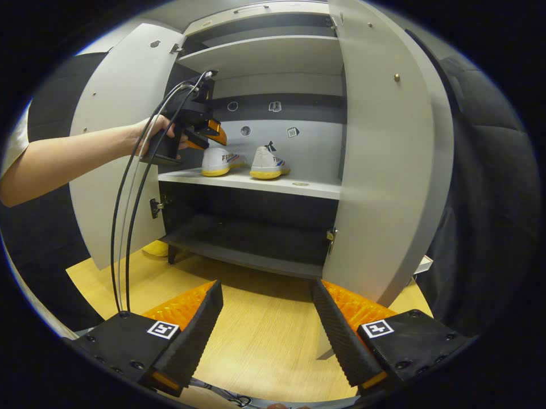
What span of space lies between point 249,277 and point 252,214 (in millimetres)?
254

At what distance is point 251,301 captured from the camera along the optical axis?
0.380 meters

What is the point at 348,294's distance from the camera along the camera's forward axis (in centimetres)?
10.9

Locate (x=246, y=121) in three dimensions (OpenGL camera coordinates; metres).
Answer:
(-0.090, 0.329, -0.566)

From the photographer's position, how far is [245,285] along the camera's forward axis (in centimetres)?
43.7

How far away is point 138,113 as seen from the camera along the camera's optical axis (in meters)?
0.299

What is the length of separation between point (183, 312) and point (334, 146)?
594 millimetres

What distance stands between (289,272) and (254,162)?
276mm

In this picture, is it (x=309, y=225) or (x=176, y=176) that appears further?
(x=309, y=225)

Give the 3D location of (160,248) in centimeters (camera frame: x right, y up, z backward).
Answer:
(-36.6, -16.2, -49.5)

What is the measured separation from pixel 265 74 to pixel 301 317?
0.847 meters

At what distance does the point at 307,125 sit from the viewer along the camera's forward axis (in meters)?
0.531

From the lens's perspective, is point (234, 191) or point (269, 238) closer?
point (269, 238)

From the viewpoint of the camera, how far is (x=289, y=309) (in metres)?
0.361

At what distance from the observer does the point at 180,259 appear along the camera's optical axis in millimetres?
508

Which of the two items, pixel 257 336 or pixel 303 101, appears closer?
pixel 257 336

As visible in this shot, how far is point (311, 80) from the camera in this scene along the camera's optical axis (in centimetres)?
47.3

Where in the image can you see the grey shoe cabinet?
[267,57]
